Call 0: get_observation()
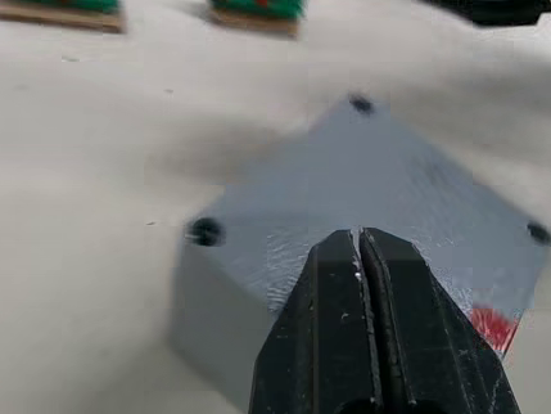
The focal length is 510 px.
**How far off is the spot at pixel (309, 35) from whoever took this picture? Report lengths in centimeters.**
From the lens, the spot at pixel (309, 35) is about 26.7 centimetres away.

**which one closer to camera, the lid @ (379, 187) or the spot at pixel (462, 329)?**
From the camera's viewpoint, the closer of the lid @ (379, 187) and the spot at pixel (462, 329) is the spot at pixel (462, 329).

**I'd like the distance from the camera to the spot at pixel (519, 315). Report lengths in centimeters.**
From where the picture was taken, the spot at pixel (519, 315) is about 11.5 centimetres away.

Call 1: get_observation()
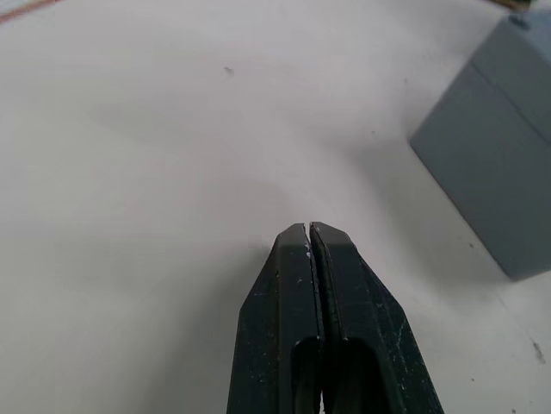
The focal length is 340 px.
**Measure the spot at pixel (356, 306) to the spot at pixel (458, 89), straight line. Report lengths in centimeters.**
The distance from the spot at pixel (356, 306) to the spot at pixel (458, 89) is 9.6 centimetres.

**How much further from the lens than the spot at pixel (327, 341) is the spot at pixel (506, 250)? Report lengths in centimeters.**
Seen from the camera, the spot at pixel (506, 250) lies further off than the spot at pixel (327, 341) by about 5.7 centimetres.

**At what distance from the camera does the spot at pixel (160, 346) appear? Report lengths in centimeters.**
From where the picture was taken, the spot at pixel (160, 346) is about 8.2 centimetres away.

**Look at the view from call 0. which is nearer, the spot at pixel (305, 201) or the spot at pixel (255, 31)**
Between the spot at pixel (305, 201) and the spot at pixel (255, 31), the one closer to the camera is the spot at pixel (305, 201).

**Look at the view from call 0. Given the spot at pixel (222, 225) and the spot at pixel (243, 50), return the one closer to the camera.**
The nearer to the camera, of the spot at pixel (222, 225) and the spot at pixel (243, 50), is the spot at pixel (222, 225).

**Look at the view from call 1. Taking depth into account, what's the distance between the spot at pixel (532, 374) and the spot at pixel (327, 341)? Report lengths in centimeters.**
From the spot at pixel (532, 374) to the spot at pixel (327, 341) it is 8.6 centimetres.

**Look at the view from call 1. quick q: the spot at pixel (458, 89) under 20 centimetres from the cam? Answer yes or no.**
yes

